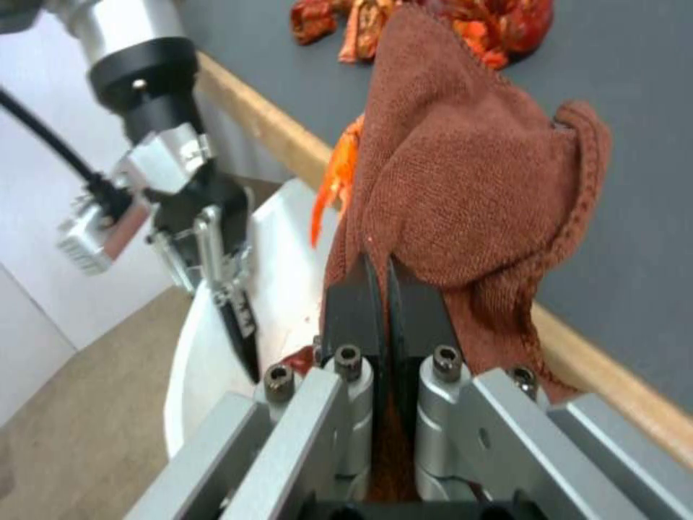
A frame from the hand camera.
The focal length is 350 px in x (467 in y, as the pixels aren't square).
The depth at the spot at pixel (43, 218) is 33.7 inches.
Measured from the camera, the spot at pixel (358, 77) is 9.4 inches away.
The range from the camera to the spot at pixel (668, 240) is 5.8 inches.
